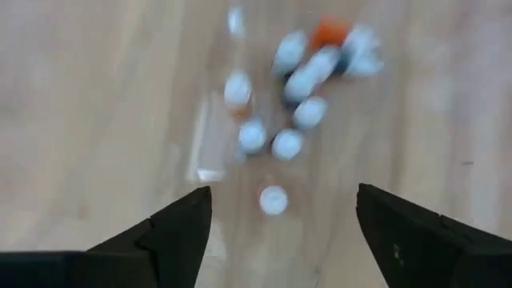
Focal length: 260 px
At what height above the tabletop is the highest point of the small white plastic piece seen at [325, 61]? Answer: 0.041 m.
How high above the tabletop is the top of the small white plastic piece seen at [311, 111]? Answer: 0.040 m.
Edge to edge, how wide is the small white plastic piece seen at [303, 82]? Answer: 0.017 m.
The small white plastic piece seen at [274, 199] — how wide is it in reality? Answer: 0.018 m.
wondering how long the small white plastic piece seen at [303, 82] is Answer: 0.025 m.
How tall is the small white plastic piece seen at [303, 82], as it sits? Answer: 0.041 m.
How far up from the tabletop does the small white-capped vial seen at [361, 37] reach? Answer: 0.018 m.
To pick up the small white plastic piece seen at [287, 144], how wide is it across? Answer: 0.022 m.
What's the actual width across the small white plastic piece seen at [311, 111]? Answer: 0.017 m.
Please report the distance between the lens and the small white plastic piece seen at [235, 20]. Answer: 0.205 m.
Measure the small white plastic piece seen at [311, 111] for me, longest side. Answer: 0.025 m.
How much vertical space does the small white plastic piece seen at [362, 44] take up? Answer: 0.018 m.
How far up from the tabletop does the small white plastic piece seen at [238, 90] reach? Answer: 0.038 m.
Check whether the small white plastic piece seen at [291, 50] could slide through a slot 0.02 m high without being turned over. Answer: No.
